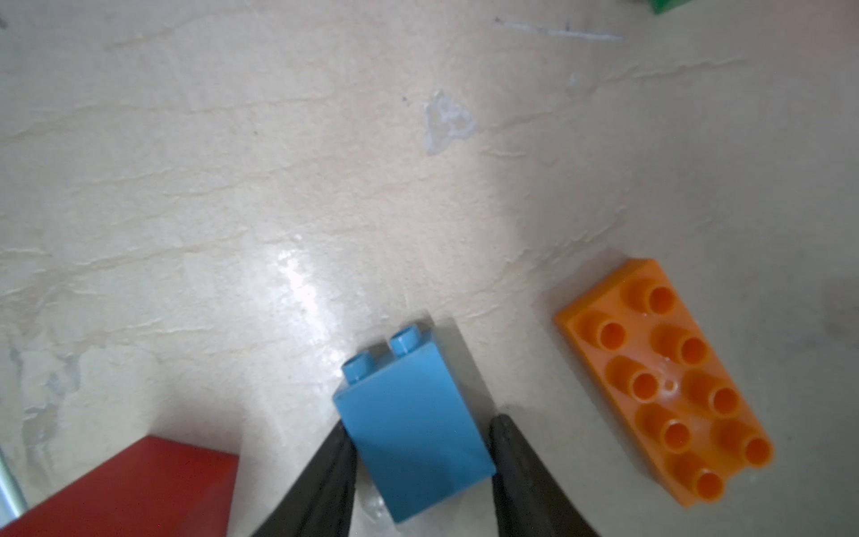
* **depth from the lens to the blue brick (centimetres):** 8.2
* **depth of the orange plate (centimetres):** 8.9
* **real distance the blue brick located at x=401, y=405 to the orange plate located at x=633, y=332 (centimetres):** 7.1
